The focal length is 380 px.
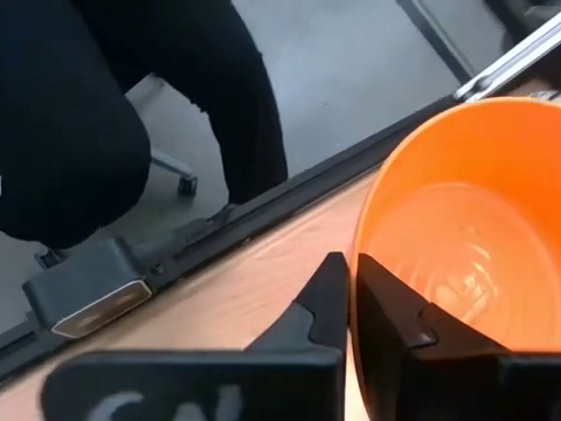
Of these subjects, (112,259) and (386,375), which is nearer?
(386,375)

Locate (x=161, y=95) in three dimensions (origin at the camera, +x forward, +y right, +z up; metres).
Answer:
(1.084, -0.332, 0.325)

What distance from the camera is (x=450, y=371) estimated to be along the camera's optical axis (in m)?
0.043

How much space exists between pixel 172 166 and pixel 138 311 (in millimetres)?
780

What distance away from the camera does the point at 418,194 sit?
0.462 ft

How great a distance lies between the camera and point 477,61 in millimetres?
1382

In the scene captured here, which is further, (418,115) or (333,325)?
(418,115)

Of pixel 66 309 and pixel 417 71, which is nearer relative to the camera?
pixel 66 309

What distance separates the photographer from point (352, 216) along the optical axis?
0.278 meters

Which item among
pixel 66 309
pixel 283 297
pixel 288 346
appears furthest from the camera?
pixel 283 297

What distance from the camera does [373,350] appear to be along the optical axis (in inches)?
2.91

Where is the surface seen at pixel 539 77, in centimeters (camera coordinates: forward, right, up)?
(33.7, 24.5, 12.5)

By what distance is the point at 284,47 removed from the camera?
1241mm

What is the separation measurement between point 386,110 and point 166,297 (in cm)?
115.7

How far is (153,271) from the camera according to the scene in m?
0.229

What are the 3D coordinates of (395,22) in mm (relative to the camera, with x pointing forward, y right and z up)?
(1382, 434, 705)

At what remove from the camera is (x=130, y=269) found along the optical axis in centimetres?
18.4

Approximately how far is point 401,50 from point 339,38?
0.239 metres

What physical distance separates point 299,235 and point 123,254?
0.120 m

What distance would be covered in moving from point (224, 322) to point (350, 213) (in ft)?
0.384

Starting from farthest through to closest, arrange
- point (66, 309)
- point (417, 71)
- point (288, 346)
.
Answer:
point (417, 71) → point (66, 309) → point (288, 346)

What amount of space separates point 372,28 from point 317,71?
317 millimetres

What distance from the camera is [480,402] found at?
0.119 ft
